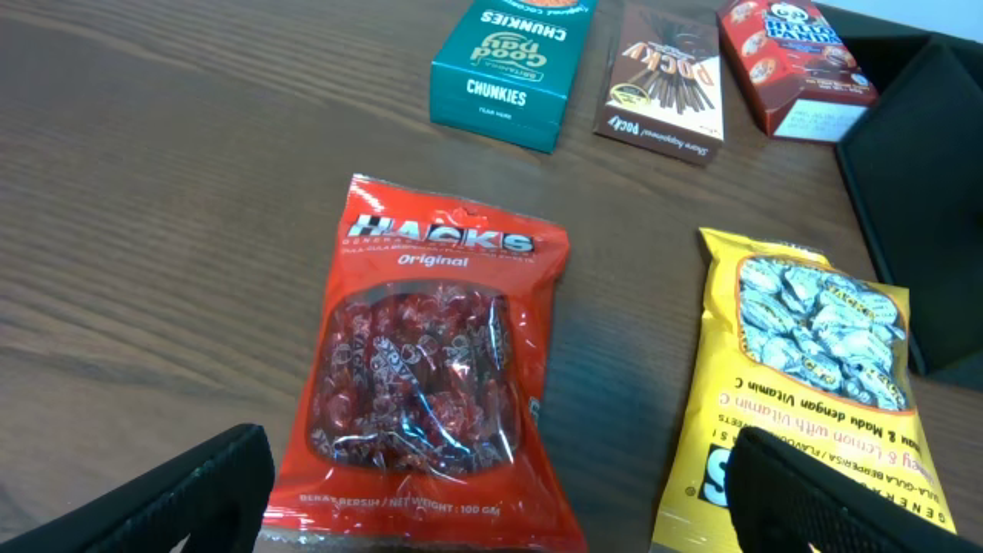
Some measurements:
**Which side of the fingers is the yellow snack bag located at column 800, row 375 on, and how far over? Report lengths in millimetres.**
right 129 mm

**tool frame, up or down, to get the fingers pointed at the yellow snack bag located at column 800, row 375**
down

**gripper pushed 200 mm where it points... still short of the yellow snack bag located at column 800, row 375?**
no

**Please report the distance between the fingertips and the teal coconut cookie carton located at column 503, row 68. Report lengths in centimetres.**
approx. 23.7 cm

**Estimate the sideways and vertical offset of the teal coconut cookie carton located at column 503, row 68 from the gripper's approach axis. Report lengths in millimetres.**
right 4 mm; up 54 mm

